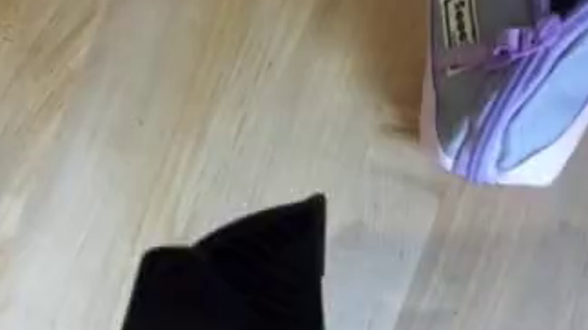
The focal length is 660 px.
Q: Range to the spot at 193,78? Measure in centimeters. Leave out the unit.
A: 39.0
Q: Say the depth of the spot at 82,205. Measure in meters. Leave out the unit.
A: 0.393
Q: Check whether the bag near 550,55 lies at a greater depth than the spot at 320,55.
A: No.
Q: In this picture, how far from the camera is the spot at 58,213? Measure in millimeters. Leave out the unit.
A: 396
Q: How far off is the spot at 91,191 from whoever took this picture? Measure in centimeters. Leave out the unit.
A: 39.4
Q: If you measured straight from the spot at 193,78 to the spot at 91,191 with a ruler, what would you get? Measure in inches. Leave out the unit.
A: 3.5
